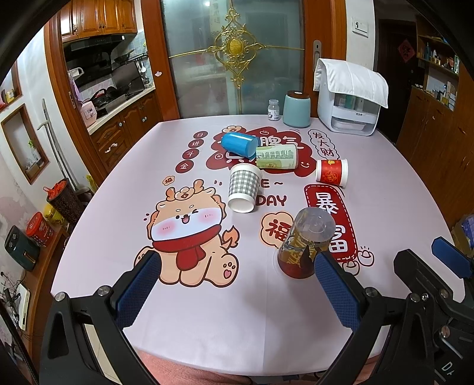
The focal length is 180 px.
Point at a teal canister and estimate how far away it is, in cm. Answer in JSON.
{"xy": [297, 109], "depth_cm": 59.7}
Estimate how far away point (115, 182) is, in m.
0.50
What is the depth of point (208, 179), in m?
0.47
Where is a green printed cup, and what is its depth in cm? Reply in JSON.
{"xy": [277, 156], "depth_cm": 43.5}
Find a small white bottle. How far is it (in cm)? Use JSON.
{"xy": [273, 110], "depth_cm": 67.6}
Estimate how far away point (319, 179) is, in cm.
41.6
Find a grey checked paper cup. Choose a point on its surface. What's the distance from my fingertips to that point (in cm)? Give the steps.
Where the fingertips would meet: at (235, 248), depth: about 13.1 cm
Grey checked paper cup: at (243, 187), depth: about 35.6 cm
Forward = object depth - fingertip depth = 35.6 - 13.1 = 22.5 cm
Right of the fingertips: about 1.6 cm
Down from the fingertips: about -6.1 cm
Total distance = sqrt(forward^2 + right^2 + down^2) = sqrt(22.5^2 + 1.6^2 + (-6.1)^2) = 23.4 cm
